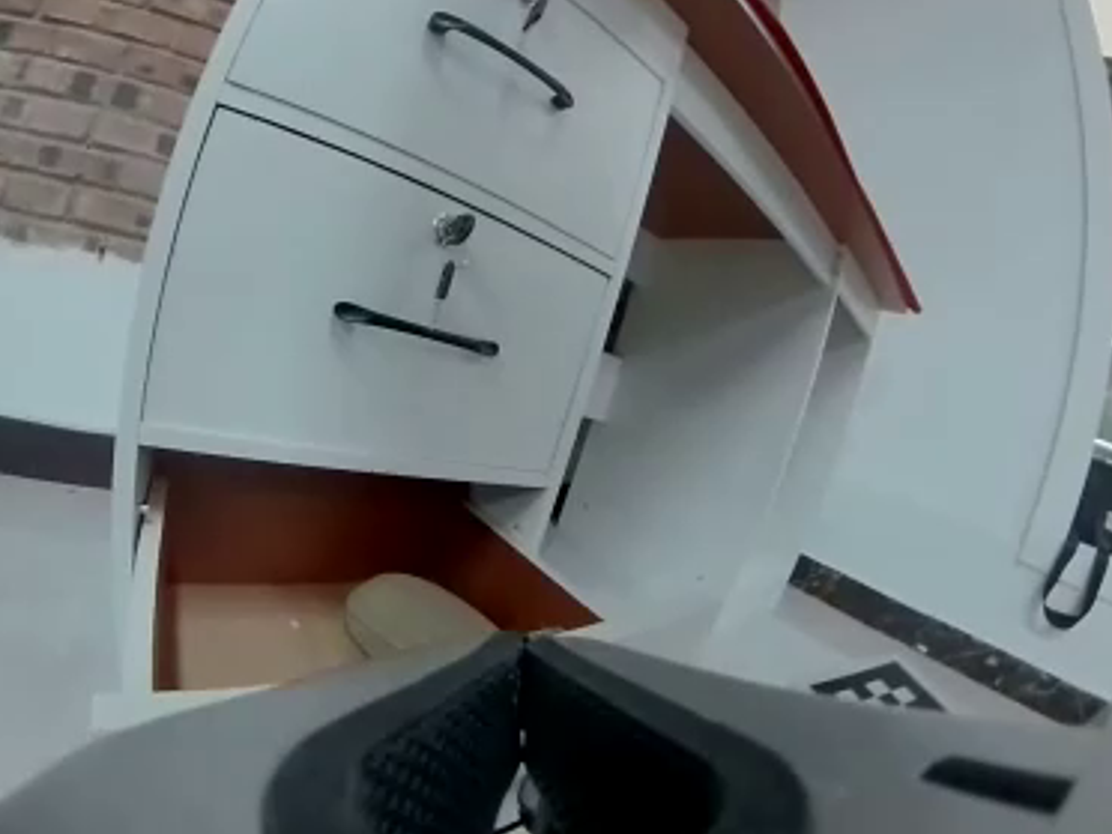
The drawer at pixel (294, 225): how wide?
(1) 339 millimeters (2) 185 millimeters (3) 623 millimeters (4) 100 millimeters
2
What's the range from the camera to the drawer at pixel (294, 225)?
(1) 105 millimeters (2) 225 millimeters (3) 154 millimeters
2
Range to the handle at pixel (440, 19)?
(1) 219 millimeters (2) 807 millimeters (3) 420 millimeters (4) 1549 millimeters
1
